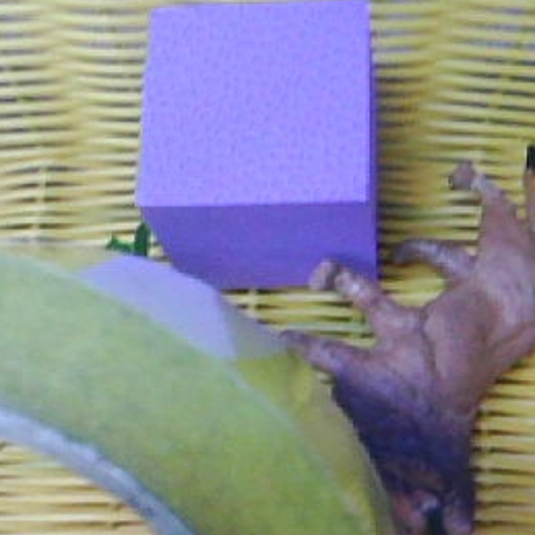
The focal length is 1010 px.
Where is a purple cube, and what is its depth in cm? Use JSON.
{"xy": [259, 114], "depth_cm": 26.4}
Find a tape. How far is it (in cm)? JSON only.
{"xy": [129, 376], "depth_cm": 8.9}
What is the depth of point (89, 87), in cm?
32.1
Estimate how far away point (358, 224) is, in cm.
26.6
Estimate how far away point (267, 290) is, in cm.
30.9
